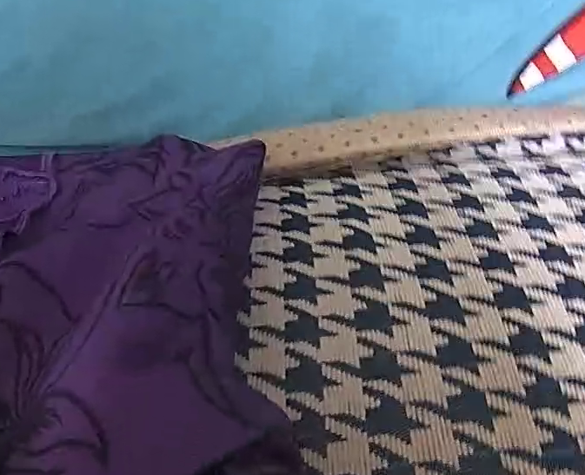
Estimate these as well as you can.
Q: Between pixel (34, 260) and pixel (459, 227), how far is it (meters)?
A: About 0.172 m
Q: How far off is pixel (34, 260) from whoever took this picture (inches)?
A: About 9.7 in
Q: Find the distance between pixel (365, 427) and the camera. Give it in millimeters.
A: About 184 mm
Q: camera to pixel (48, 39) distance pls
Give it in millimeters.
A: About 322 mm
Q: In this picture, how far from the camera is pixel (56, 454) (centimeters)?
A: About 14.0 cm
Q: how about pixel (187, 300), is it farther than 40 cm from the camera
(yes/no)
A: No
